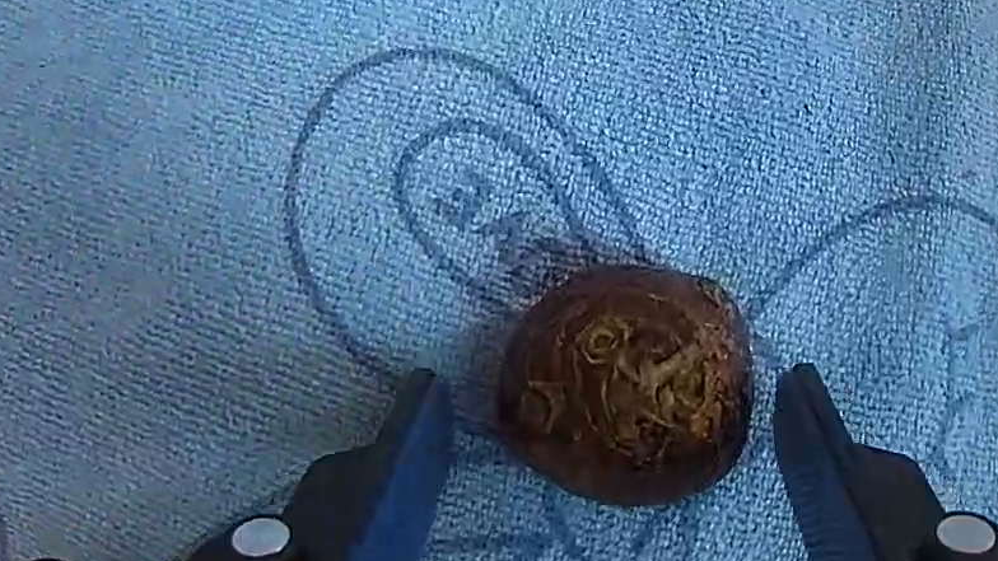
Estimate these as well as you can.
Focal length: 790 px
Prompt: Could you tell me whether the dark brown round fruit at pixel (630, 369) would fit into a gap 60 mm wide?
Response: Yes.

